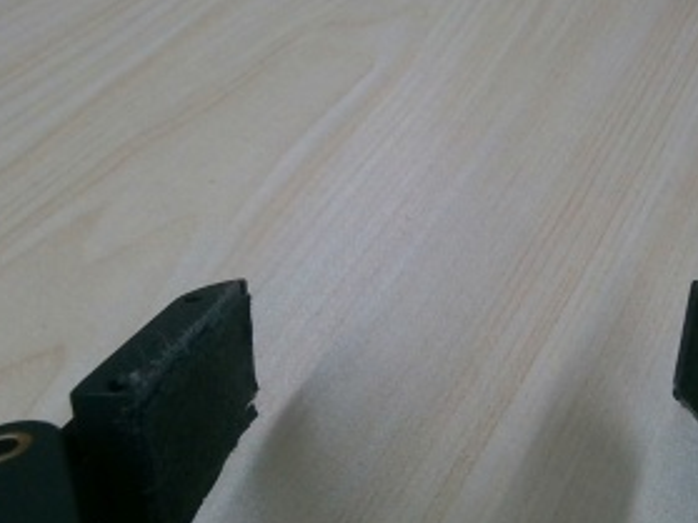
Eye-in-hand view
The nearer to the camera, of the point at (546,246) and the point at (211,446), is the point at (211,446).
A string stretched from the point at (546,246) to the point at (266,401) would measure 7.5 cm.
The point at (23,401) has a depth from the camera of 12.2 cm.
